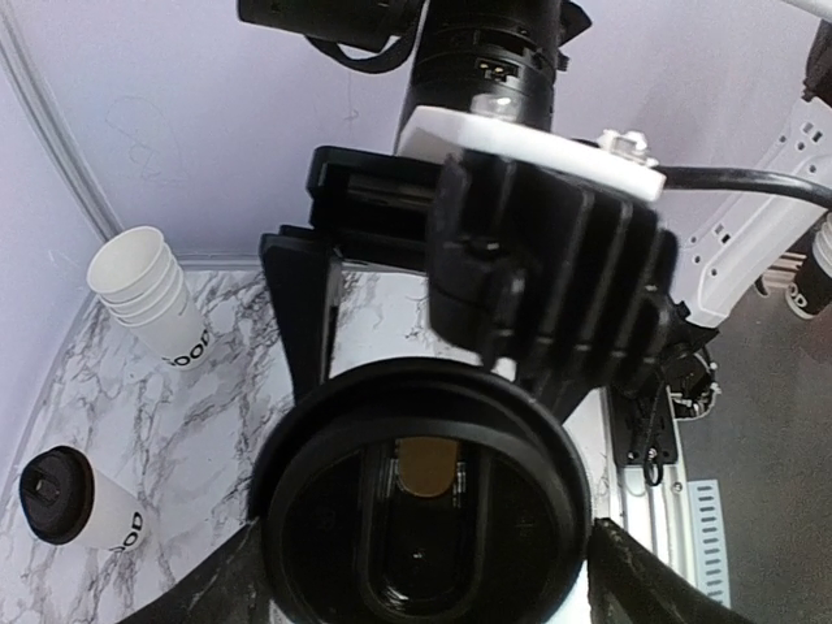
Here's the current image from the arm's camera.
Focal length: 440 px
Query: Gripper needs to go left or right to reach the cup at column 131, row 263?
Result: Left, I think.
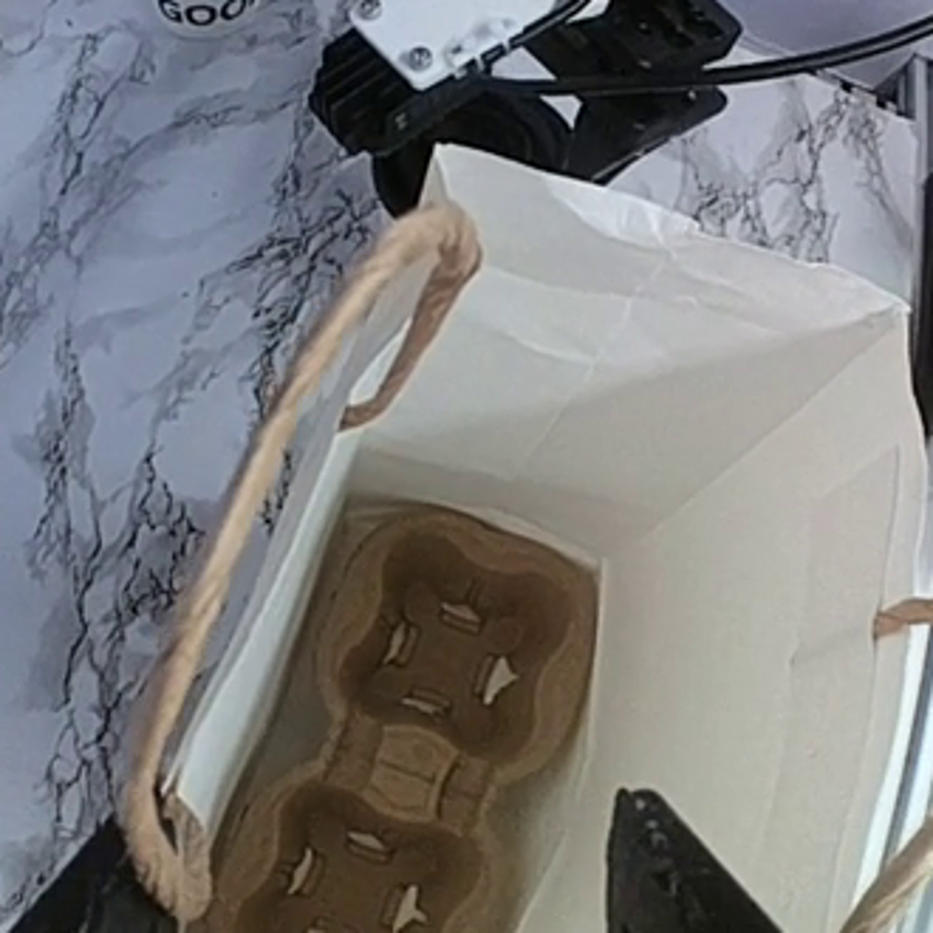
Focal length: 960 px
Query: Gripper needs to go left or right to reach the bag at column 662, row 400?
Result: Right, I think.
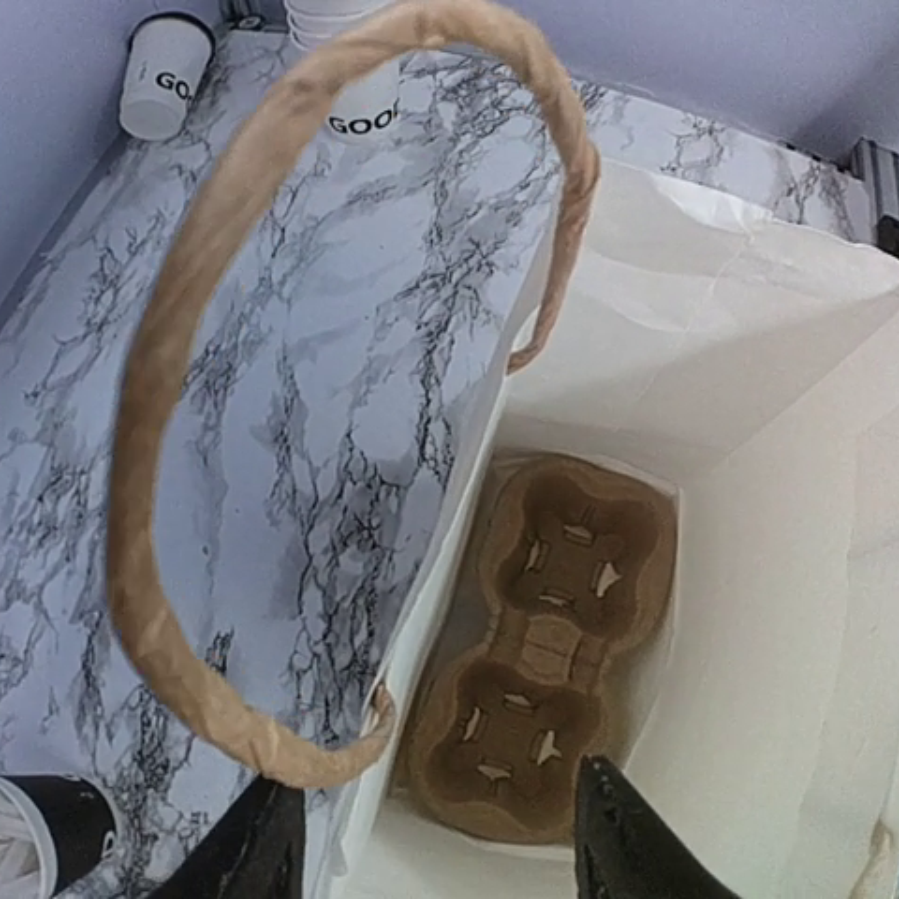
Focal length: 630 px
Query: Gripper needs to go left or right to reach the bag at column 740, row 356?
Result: Right, I think.
